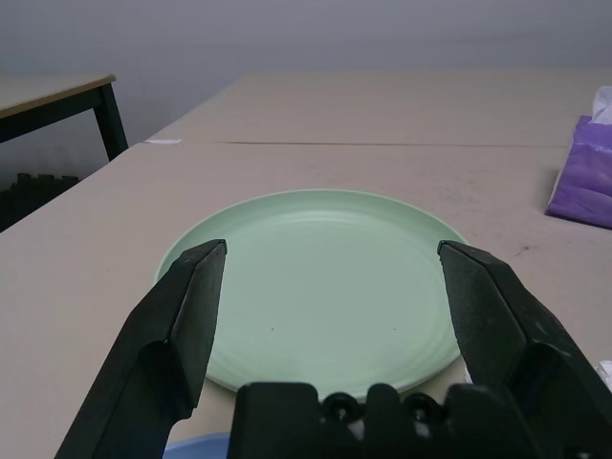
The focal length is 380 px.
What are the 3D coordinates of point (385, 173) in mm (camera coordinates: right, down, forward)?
(84, -60, 399)

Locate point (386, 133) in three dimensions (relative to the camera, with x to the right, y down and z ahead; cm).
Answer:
(11.0, -13.3, 51.4)

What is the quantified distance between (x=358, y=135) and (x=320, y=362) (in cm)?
38.5

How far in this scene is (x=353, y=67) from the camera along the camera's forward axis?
1411 millimetres

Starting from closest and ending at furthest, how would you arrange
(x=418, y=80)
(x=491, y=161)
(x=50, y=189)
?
(x=491, y=161) → (x=418, y=80) → (x=50, y=189)

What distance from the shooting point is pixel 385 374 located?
17.4cm

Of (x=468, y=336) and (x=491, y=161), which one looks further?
(x=491, y=161)

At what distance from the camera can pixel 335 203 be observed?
30.7 centimetres

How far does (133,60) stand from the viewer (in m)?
1.514

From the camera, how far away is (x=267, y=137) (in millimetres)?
528

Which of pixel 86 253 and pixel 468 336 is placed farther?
pixel 86 253

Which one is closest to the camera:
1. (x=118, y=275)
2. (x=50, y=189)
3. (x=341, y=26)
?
(x=118, y=275)

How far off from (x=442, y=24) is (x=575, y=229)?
4.157 ft

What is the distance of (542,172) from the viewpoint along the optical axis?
15.12 inches

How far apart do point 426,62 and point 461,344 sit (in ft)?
4.823

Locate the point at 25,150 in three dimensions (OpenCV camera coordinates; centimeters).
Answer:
(-139.2, -39.6, 184.6)

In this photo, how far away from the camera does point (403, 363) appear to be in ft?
0.588

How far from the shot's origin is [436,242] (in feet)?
0.828

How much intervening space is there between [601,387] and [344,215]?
0.238 metres

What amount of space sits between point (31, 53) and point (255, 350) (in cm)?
193.9

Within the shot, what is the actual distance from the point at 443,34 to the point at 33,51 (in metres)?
1.633

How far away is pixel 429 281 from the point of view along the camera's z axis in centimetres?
23.0
